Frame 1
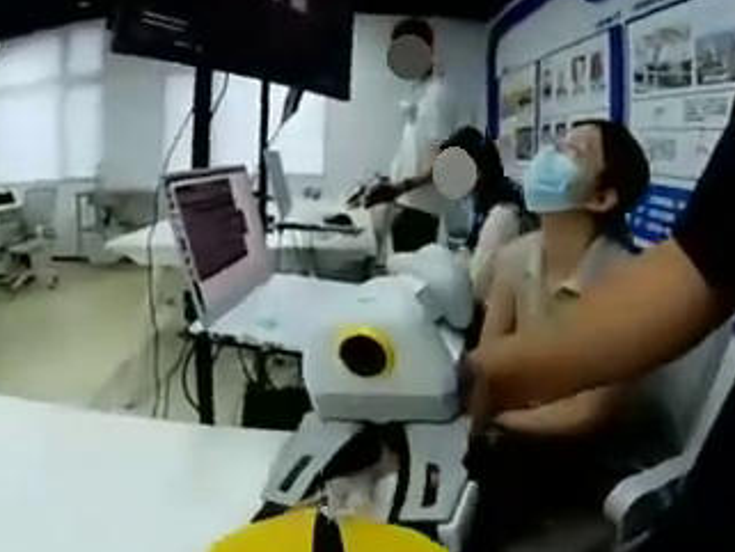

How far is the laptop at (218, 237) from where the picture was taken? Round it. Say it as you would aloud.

thirty-two inches

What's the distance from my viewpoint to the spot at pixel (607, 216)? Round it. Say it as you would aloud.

thirty-two inches

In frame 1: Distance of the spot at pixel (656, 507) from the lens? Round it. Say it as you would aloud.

twenty-eight inches

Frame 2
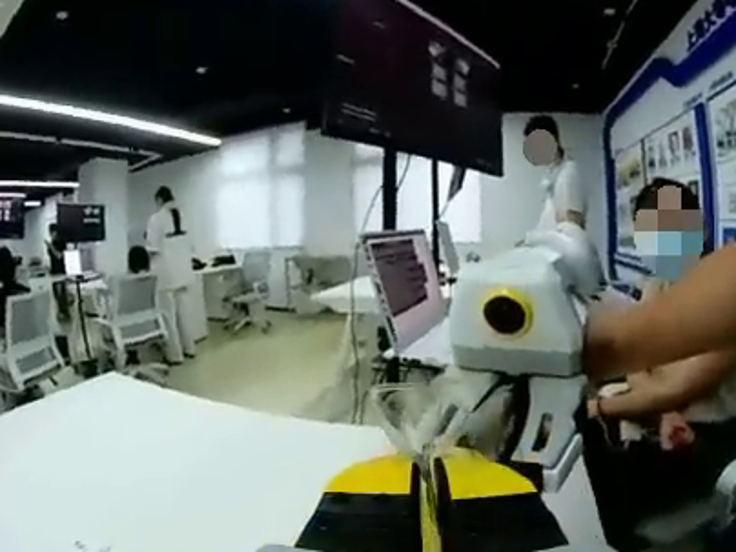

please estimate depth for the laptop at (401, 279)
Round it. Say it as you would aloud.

thirty-three inches

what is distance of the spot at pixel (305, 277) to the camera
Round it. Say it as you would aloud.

two hundred one inches

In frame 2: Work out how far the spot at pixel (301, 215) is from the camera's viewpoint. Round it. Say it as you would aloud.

two hundred seven inches

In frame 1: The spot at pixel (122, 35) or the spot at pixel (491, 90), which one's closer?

the spot at pixel (122, 35)

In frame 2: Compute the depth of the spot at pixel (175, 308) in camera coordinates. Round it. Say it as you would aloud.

one hundred thirty-eight inches

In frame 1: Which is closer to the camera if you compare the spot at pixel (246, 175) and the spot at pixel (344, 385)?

the spot at pixel (344, 385)

